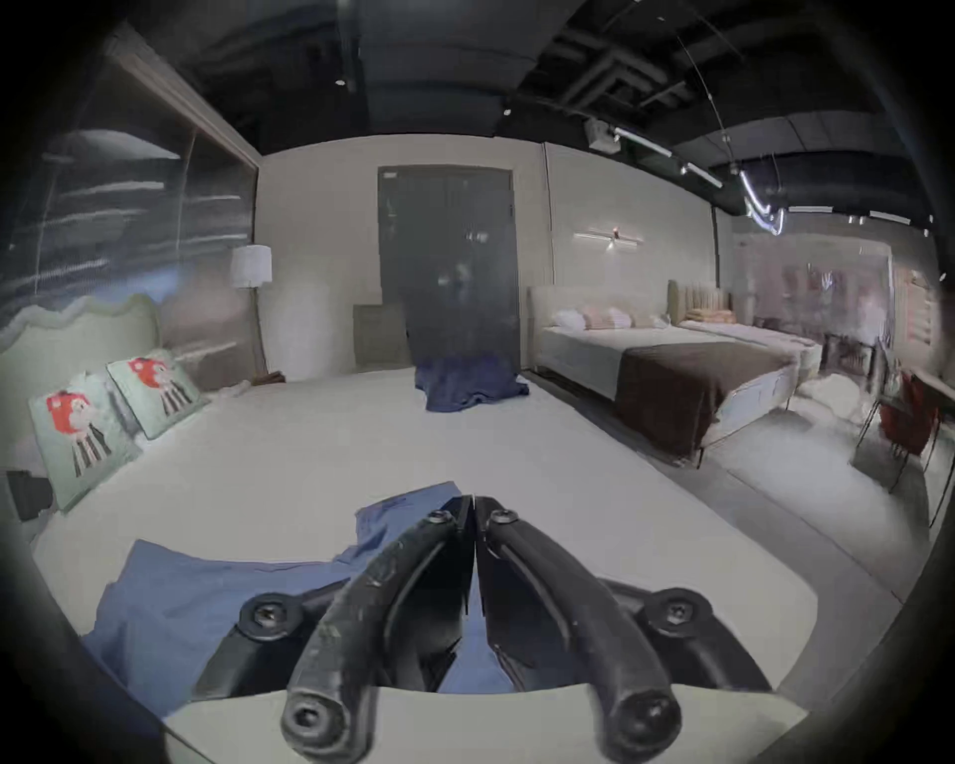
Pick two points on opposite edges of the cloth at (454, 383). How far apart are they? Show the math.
Actual span: about 32.2 cm
Edge pixels: (423, 391), (513, 369)
Apparent span = sqrt((513 - 423)^2 + (391 - 369)^2) = 93 px
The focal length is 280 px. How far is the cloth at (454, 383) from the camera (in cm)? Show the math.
Distance from the camera = focal length * actual span / apparent span = 280 * 32.2 / 93 = 96.9 cm
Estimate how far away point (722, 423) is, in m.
1.11
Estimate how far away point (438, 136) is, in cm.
228.9
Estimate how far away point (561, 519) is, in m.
0.37
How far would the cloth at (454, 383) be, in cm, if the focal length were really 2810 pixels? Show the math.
Distance from the camera = focal length * actual span / apparent span = 2810 * 32.2 / 93 = 972.9 cm
